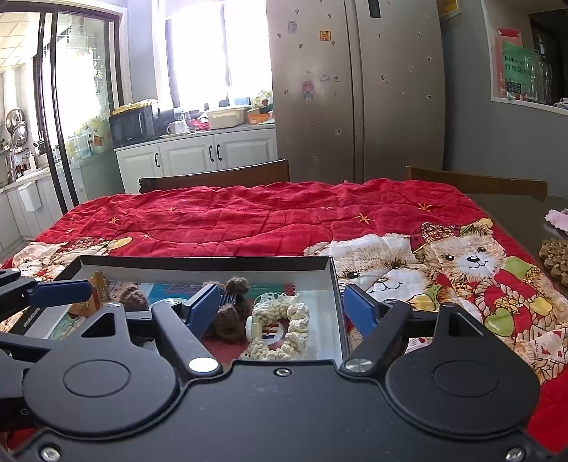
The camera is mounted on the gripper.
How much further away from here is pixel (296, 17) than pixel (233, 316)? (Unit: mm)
by 805mm
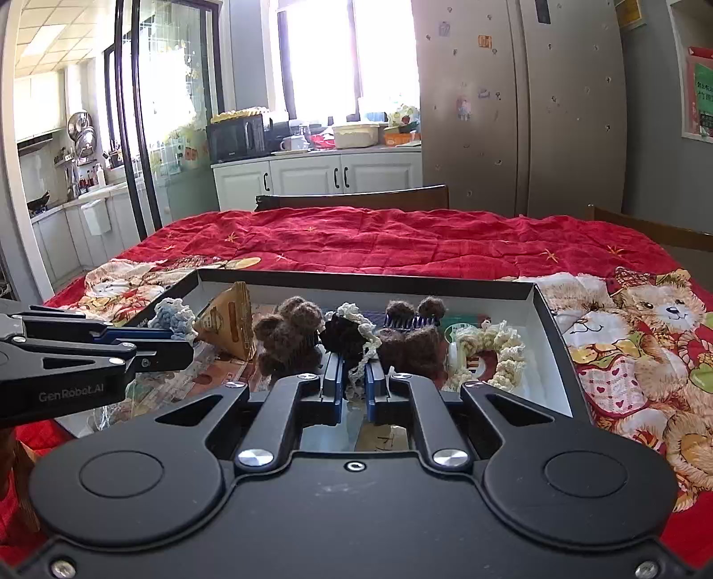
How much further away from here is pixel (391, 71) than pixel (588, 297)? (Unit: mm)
by 1546mm
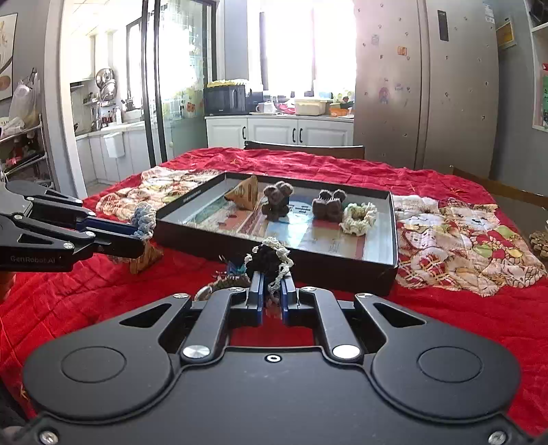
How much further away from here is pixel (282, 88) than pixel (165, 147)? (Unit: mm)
by 309mm
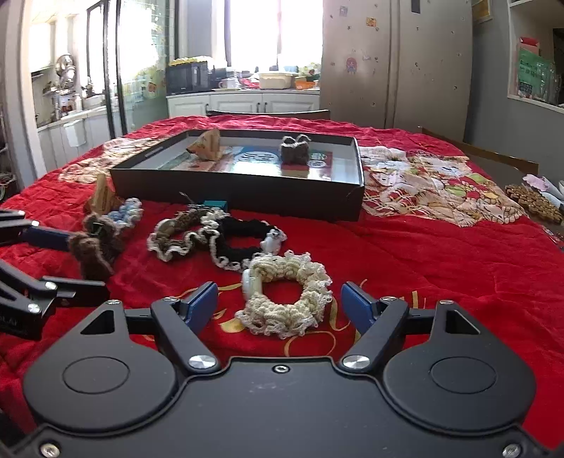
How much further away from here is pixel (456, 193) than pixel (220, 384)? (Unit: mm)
by 278mm
